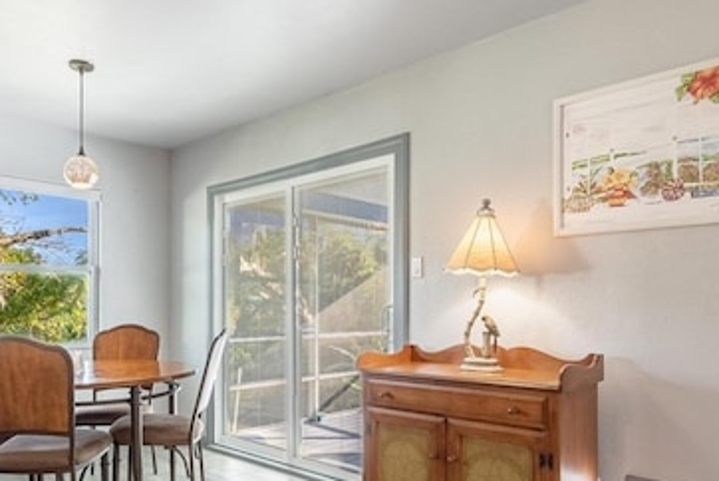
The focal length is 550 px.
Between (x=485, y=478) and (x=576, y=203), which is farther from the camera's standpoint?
(x=576, y=203)

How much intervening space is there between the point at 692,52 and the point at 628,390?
138cm

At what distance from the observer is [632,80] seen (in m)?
2.64

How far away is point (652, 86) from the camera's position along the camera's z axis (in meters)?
2.60

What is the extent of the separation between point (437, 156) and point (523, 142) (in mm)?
455

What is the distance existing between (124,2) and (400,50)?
1.42 meters

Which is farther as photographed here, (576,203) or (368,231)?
(368,231)

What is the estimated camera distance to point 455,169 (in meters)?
3.09

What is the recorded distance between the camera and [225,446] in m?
4.05

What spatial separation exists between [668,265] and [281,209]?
2.35 meters

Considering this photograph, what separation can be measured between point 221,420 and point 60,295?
62.7 inches

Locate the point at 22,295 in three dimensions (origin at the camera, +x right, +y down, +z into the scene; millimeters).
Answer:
(-2454, 391, 3626)

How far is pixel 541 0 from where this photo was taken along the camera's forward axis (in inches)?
109

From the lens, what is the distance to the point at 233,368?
4.15 m

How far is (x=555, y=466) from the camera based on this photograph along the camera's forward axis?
6.96 feet

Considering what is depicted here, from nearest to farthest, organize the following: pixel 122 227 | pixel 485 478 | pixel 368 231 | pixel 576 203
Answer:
1. pixel 485 478
2. pixel 576 203
3. pixel 368 231
4. pixel 122 227

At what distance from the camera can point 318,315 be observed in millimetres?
3655

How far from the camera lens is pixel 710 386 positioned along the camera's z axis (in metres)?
2.32

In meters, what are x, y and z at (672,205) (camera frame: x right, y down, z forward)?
(1.23, -0.11, 2.49)

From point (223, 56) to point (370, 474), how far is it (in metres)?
2.31

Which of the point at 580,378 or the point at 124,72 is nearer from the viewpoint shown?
the point at 580,378

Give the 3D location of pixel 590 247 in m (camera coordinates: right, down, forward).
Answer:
(1.00, 0.06, 2.65)

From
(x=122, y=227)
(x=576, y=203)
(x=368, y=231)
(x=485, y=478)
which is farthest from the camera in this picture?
(x=122, y=227)
